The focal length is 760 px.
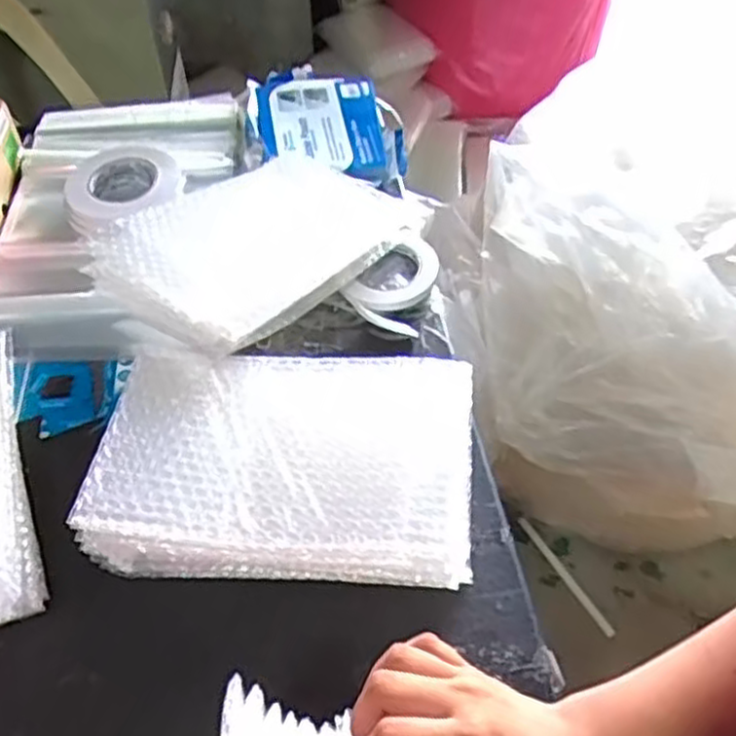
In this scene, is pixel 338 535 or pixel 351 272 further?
pixel 351 272

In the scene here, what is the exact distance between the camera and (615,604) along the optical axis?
1.390 m

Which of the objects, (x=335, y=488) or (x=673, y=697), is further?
(x=335, y=488)

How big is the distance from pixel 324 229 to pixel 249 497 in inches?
12.69

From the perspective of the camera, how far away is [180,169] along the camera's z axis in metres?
0.894

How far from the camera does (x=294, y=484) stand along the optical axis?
597 mm

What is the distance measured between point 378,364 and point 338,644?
0.765 ft

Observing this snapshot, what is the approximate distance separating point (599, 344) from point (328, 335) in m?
0.313

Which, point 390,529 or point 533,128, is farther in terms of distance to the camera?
point 533,128

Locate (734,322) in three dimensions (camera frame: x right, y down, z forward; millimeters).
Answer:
(388, -48, 805)

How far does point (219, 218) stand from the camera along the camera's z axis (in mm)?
783

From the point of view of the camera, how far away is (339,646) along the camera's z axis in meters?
0.600

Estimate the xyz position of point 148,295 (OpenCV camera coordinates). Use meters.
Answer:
(-0.198, -0.065, 0.684)

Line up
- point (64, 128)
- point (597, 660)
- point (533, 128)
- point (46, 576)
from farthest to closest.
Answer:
point (597, 660)
point (533, 128)
point (64, 128)
point (46, 576)

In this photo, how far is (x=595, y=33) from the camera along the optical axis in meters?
2.110

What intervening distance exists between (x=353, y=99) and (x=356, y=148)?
0.090 metres

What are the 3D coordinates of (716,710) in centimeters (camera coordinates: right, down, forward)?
(16.7, 16.4, 36.4)

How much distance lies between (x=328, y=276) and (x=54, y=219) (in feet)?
1.326

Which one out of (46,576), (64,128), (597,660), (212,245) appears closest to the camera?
(46,576)

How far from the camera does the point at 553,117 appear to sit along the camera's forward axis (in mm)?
1158

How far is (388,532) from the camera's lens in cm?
55.4

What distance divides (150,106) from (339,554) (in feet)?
2.266

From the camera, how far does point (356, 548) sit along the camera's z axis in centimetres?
55.6
